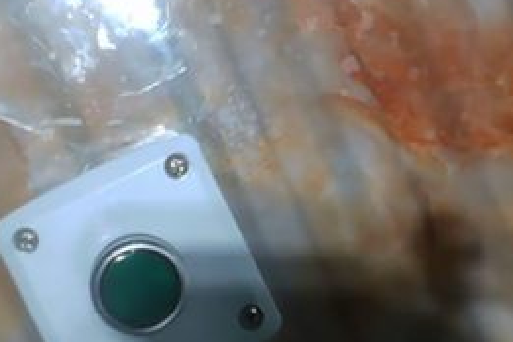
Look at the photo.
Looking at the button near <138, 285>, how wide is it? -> 0.026 m
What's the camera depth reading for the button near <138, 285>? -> 0.265 m
